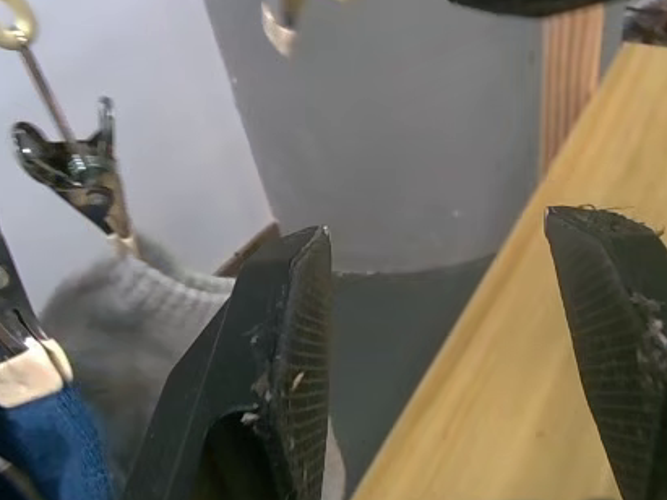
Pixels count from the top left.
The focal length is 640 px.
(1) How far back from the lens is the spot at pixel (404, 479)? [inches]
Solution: Approx. 12.1 in.
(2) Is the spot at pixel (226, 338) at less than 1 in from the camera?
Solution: No.
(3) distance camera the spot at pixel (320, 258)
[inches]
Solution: Approx. 3.9 in.
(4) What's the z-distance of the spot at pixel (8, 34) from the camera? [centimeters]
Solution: Approx. 18.9 cm.
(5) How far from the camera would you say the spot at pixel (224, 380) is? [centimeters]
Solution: Approx. 7.0 cm.
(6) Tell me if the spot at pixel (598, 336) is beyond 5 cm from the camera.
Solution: Yes.
